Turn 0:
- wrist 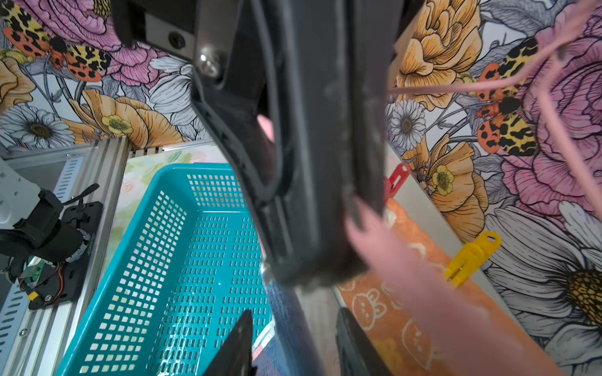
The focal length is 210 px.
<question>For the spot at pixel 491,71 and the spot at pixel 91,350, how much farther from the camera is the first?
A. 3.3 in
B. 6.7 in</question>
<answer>A</answer>
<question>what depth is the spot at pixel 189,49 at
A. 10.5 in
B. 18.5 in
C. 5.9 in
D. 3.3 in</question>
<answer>D</answer>
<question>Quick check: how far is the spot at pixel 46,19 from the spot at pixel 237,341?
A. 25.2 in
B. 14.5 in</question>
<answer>A</answer>
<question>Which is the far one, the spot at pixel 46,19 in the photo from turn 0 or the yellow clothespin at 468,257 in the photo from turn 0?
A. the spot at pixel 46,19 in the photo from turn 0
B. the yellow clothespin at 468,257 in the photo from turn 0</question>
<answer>A</answer>
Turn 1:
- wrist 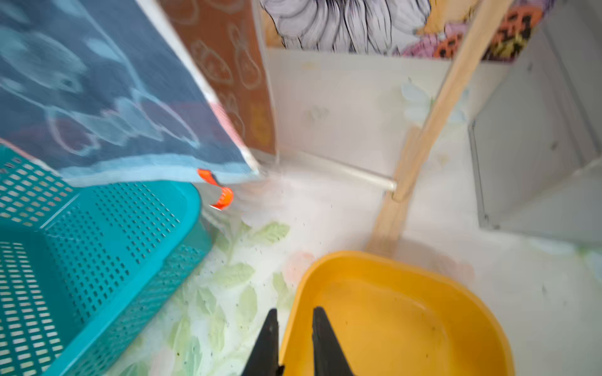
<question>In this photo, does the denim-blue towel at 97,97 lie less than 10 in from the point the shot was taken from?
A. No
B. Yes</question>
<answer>B</answer>
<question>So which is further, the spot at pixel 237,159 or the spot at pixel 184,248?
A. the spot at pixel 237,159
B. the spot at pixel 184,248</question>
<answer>B</answer>
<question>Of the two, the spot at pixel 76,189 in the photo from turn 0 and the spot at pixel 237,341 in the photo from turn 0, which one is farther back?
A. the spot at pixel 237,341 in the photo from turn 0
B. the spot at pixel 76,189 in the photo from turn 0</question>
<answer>B</answer>
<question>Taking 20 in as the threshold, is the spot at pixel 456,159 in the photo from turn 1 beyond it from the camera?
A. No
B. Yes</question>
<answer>A</answer>
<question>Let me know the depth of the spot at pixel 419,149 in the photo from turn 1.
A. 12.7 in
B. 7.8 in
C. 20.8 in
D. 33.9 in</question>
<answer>B</answer>
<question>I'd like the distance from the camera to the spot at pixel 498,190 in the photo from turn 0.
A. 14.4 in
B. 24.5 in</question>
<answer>A</answer>
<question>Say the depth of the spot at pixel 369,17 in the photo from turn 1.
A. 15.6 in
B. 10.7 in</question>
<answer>A</answer>
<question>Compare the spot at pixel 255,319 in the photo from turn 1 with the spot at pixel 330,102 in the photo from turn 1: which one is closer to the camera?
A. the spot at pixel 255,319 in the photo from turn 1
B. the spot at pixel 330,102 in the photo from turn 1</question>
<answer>A</answer>
